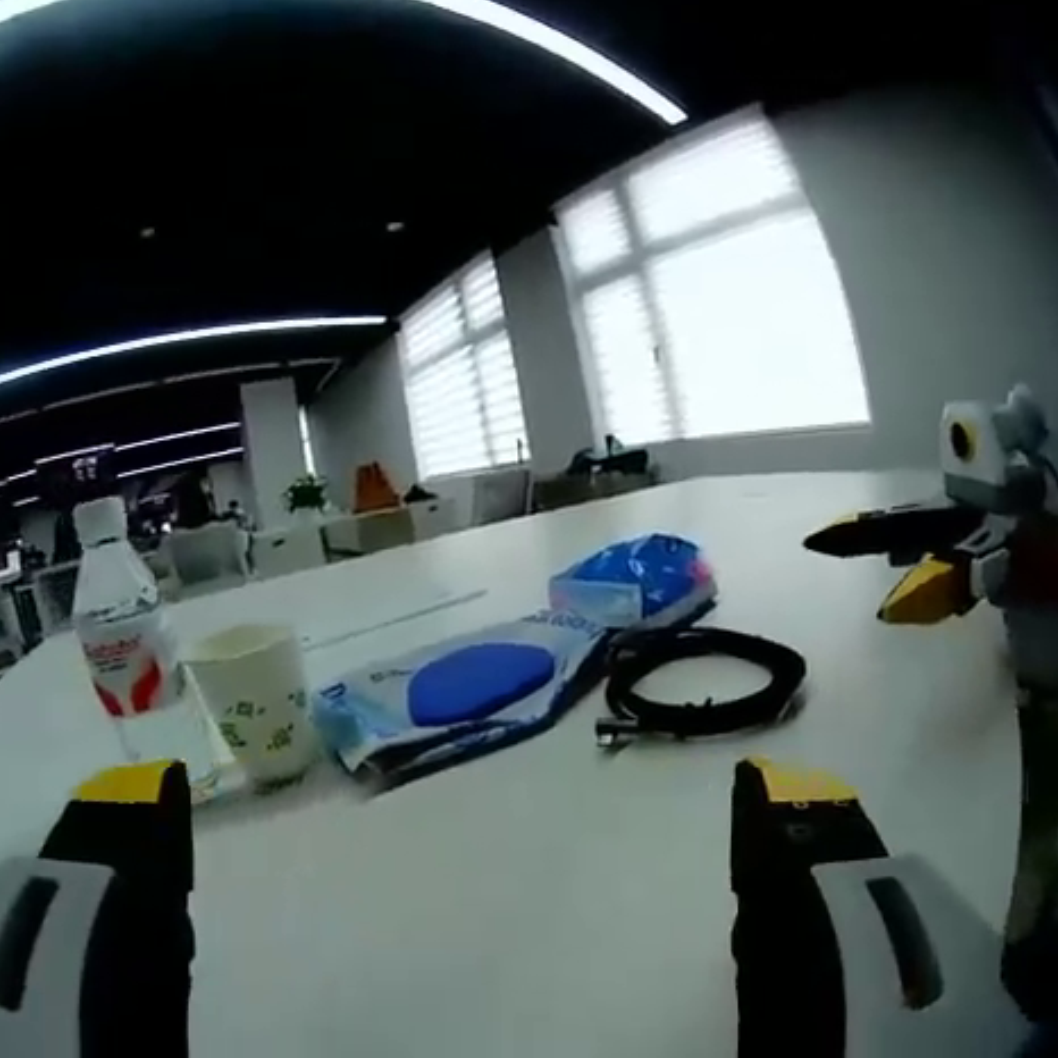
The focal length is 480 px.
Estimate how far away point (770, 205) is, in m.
1.637
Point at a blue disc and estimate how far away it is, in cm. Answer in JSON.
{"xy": [459, 691], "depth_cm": 30.5}
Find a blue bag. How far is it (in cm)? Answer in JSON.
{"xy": [636, 577], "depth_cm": 36.3}
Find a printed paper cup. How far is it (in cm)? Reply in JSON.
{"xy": [257, 700], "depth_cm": 23.4}
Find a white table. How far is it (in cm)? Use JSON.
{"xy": [505, 920], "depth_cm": 13.4}
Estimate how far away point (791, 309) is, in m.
1.754
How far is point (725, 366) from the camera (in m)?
2.153
